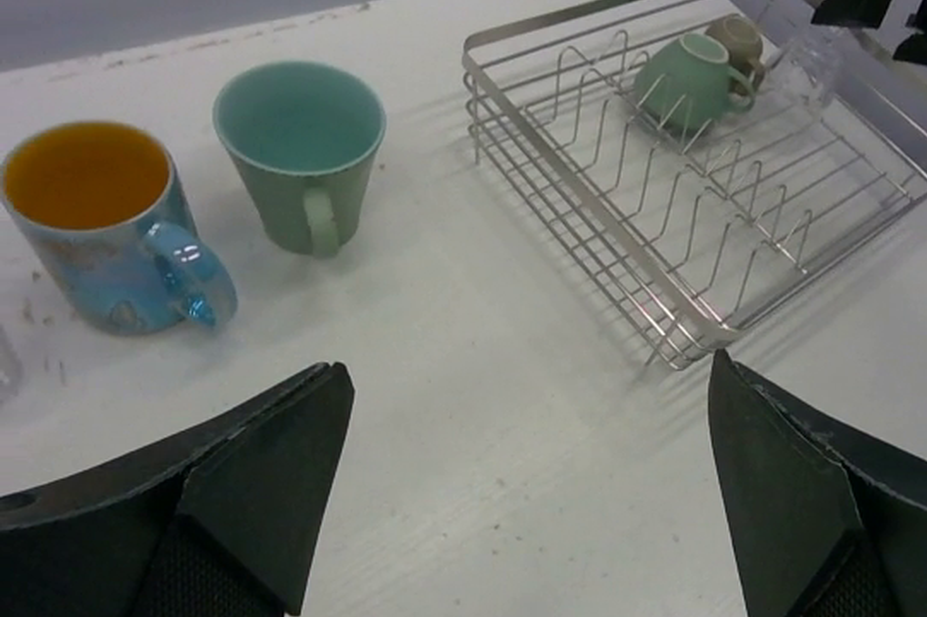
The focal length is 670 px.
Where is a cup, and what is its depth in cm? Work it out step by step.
Position in the image: (298, 123)
Opposite edges: (267, 232), (315, 64)
Size in the image = √((315 - 267)² + (232 - 64)²) = 175 px
True size ≈ 12.3 cm
Distance from the camera = focal length × true size / size in the image = 670 × 12.3 / 175 = 47.1 cm
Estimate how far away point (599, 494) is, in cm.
45.5
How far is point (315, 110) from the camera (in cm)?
48.1
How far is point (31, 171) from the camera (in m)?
0.369
